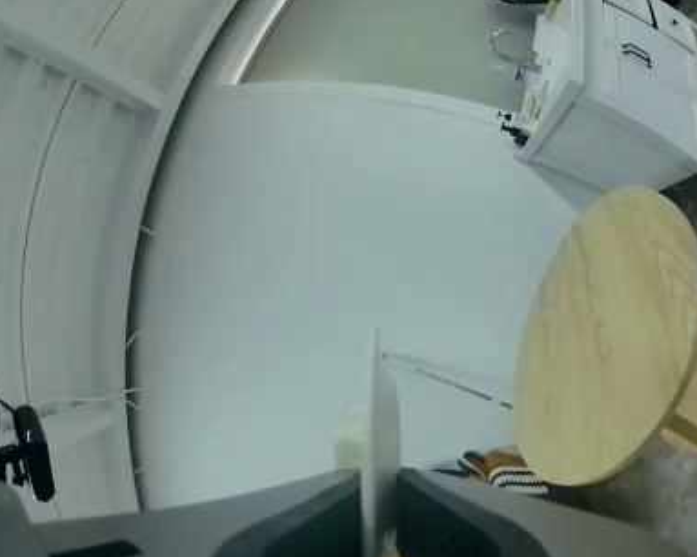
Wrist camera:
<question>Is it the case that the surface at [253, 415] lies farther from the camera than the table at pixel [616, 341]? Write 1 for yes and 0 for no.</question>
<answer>1</answer>
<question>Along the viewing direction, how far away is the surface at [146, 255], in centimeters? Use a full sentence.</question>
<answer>The depth of the surface at [146, 255] is 154.2 cm.</answer>
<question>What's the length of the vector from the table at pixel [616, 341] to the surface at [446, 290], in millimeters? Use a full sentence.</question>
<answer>Measured point to point, the table at pixel [616, 341] and the surface at [446, 290] are 777 mm apart.</answer>
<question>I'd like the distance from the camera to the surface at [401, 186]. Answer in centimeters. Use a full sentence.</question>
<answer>Along the camera's viewing axis, the surface at [401, 186] is 113.7 cm out.</answer>
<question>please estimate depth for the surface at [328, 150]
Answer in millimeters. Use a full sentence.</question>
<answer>From the viewpoint of this photo, the surface at [328, 150] is 1240 mm away.</answer>
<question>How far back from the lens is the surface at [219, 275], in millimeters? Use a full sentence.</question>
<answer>The camera sees the surface at [219, 275] at a depth of 1367 mm.</answer>
